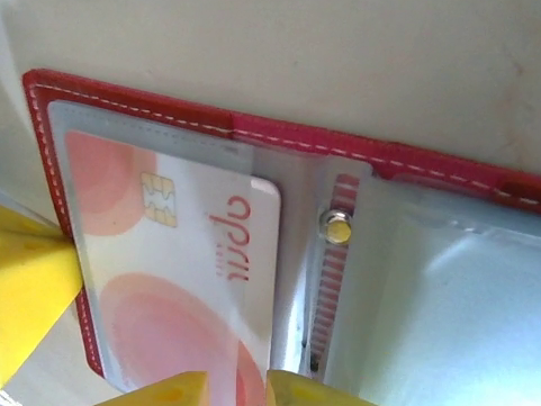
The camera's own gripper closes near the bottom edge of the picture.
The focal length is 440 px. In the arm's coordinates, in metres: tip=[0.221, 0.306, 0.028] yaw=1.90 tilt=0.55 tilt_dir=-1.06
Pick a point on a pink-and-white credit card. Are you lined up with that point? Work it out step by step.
Pink-and-white credit card: at (176, 267)
Where the gripper would land: (265, 354)
Gap right in the picture ≈ -0.025 m
Gap up in the picture ≈ 0.016 m
Picture right, in the arm's axes = (cos(yaw), sin(yaw)) = (cos(1.90), sin(1.90)) = (-0.323, 0.946)
Picture up, in the arm's axes = (-sin(yaw), cos(yaw)) = (-0.946, -0.323)
Move = gap right * picture right + gap up * picture up = -0.025 * (-0.323, 0.946) + 0.016 * (-0.946, -0.323) = (-0.007, -0.029) m
Goal = tip + move = (0.221, 0.306) + (-0.007, -0.029) = (0.214, 0.277) m
Length of the move = sqrt((-0.007)^2 + (-0.029)^2) = 0.030 m
Lined up (within 0.02 m)? 0.030 >= 0.02, so no
